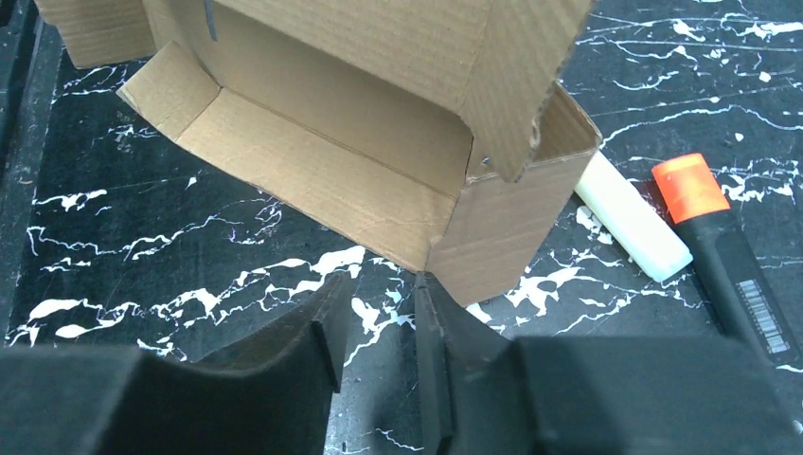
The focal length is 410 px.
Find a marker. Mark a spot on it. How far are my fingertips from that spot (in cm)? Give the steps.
Where the fingertips would meet: at (380, 280), depth ≈ 14.9 cm
Marker: at (706, 227), depth ≈ 19.8 cm
Forward = object depth − fingertip depth = 19.8 − 14.9 = 4.9 cm
Right of the fingertips ≈ 15.6 cm
Down from the fingertips ≈ -2.0 cm
Straight-line distance = √(forward² + right² + down²) = √(4.9² + 15.6² + (-2.0)²) = 16.5 cm
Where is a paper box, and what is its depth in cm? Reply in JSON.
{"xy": [294, 108], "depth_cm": 23.4}
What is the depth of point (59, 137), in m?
0.258
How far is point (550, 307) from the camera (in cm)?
20.4
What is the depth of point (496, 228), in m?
0.155
